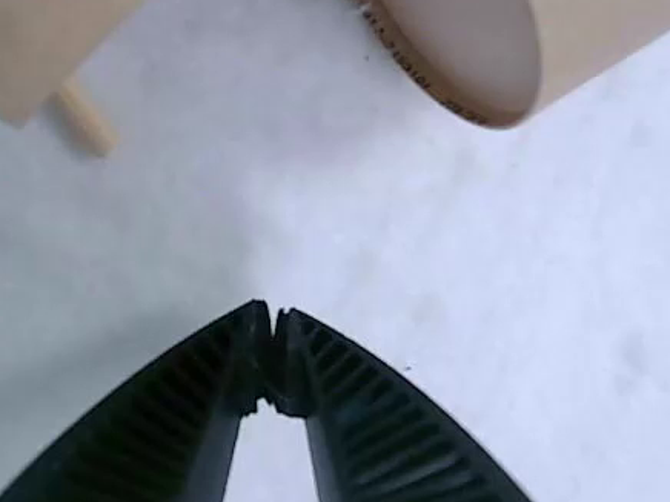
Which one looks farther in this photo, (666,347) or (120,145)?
(666,347)

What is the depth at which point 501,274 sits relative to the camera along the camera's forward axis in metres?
0.169

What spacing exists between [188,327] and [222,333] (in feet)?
0.081

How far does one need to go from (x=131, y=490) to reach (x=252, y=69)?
0.086 m

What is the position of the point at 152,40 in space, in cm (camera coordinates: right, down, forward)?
(-3.5, -4.1, 13.3)

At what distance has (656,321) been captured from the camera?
0.616 feet

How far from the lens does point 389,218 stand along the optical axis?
6.15 inches

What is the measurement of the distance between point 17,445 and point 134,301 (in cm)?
3.4

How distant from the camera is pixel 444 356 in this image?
166 millimetres

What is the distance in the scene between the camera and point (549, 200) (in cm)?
17.2

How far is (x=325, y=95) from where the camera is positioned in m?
0.148

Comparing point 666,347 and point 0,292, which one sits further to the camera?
point 666,347

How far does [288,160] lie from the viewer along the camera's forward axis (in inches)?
5.74

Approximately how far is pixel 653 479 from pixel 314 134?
13.6cm

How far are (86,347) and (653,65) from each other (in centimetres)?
15.2

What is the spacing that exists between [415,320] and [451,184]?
0.033 metres

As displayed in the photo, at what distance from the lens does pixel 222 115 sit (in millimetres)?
140

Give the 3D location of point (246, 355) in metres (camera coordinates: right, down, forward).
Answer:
(-0.015, 0.017, 0.115)

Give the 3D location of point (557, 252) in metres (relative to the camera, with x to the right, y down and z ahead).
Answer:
(0.055, 0.000, 0.174)

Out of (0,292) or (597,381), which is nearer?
(0,292)

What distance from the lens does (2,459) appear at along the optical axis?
0.129m
